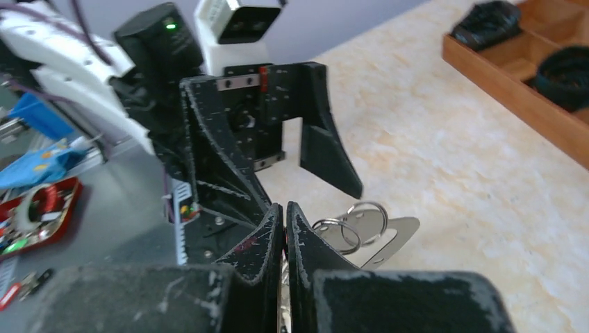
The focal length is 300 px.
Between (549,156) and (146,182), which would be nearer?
(549,156)

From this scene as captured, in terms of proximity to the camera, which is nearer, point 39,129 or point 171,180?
point 171,180

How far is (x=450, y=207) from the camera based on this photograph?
0.376 m

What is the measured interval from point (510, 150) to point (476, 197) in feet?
0.295

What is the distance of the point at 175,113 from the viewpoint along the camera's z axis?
314 mm

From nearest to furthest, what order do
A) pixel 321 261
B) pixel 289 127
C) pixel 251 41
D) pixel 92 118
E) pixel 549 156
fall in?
pixel 321 261 → pixel 251 41 → pixel 549 156 → pixel 289 127 → pixel 92 118

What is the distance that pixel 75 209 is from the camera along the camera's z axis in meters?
0.626

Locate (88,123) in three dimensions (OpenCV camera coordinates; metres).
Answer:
(-0.473, -0.103, 0.682)

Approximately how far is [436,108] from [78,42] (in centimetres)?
50.7

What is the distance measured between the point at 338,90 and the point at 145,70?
41.1cm

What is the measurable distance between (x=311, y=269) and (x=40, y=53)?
459 mm

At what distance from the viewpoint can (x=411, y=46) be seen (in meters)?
0.613

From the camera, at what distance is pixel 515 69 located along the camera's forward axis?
472mm

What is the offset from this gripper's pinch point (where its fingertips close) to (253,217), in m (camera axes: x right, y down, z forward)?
(-0.025, 0.014, 0.063)

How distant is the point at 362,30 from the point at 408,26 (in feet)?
0.419

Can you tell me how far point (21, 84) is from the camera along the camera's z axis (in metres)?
0.429

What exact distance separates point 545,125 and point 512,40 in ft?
0.535

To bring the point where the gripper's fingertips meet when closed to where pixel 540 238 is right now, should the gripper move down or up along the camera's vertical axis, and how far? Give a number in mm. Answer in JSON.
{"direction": "down", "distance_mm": 55}

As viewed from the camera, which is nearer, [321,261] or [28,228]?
[321,261]

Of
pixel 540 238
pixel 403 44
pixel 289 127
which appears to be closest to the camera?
pixel 540 238

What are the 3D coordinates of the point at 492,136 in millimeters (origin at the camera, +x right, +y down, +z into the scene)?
(279, -46, 420)

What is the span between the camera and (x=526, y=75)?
1.505 feet

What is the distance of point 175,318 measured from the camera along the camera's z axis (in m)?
0.030

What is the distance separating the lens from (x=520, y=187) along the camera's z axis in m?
0.363

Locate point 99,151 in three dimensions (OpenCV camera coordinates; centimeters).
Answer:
(-46.7, -4.1, 71.2)

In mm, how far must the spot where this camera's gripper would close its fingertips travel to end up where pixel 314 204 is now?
301

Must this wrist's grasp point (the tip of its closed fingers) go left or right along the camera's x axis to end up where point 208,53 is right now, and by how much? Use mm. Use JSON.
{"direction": "left", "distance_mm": 60}
